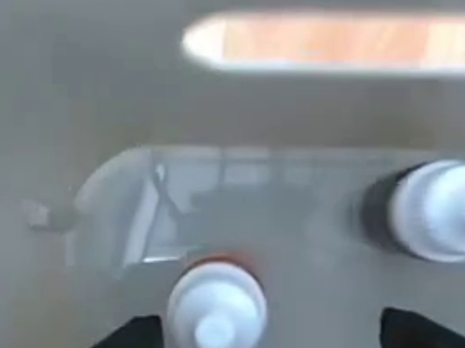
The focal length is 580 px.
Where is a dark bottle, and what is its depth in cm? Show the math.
Pixel: (444, 211)
Edges: (440, 161), (440, 261)
Apparent size = 261 - 161 = 100 px
True size ≈ 2.1 cm
Distance from the camera = focal length * true size / apparent size = 580 * 2.1 / 100 = 12.2 cm
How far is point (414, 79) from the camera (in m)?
0.13
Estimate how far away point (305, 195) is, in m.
0.13
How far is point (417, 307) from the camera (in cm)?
13.2
